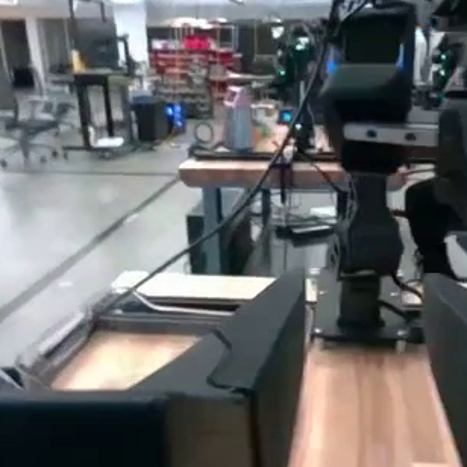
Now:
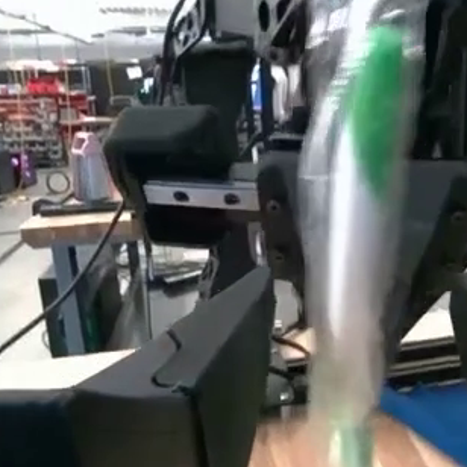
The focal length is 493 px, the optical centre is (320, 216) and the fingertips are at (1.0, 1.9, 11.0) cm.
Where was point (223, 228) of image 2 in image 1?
[394, 162]
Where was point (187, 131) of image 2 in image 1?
[382, 83]
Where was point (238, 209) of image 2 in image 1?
[414, 146]
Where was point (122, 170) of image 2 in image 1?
[330, 113]
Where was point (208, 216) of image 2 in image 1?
[387, 150]
